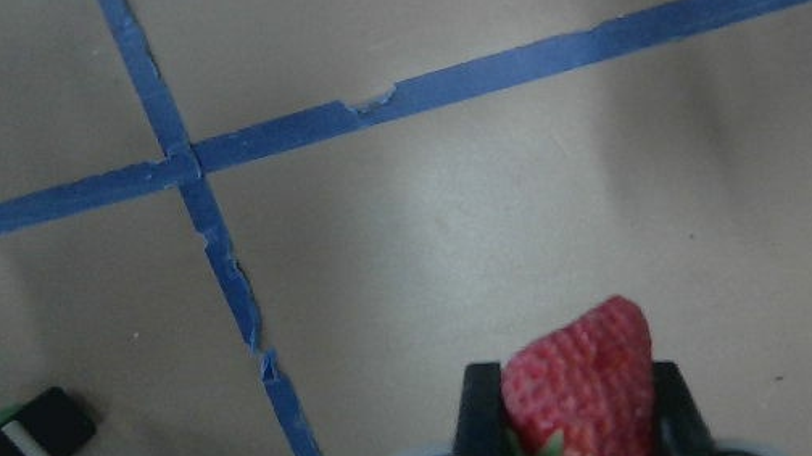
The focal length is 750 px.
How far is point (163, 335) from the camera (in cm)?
24.0
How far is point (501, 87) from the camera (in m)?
0.20
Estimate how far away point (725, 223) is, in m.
0.20
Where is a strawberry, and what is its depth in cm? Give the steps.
Pixel: (579, 395)
Endpoints: (506, 412), (651, 403)
Size in the image = √((651 − 506)² + (412 − 403)²) = 145 px
Physical size ≈ 2.6 cm
Depth = focal length × physical size / size in the image = 750 × 2.6 / 145 = 13.4 cm
